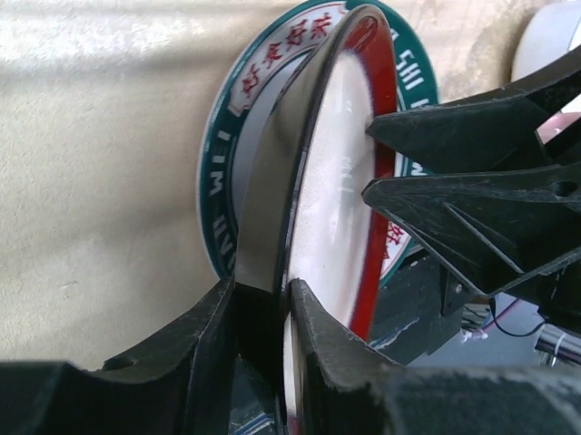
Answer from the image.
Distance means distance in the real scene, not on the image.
1. Measure how far pixel (411,189) and pixel (502,102) are from each other.
7.9 centimeters.
2. Which one is deeper in the image, pixel (502,102) or pixel (411,189)?
Pixel (502,102).
3. How far into the scene is pixel (175,343), counting from the camera?
8.3 centimeters.
4. What distance is pixel (493,256) from the camera at?
19.0 centimeters.
